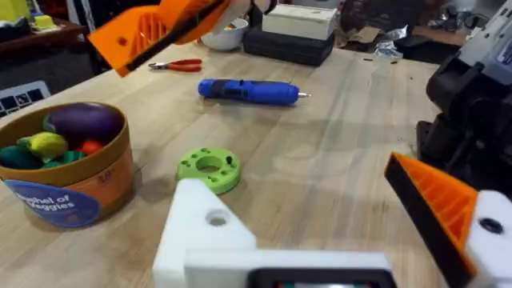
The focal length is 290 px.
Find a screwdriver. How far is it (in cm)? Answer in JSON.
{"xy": [249, 90], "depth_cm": 57.8}
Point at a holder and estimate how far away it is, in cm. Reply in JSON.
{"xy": [189, 170], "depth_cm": 39.6}
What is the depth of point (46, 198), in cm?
29.3
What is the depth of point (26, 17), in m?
1.269
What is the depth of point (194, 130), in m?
0.516
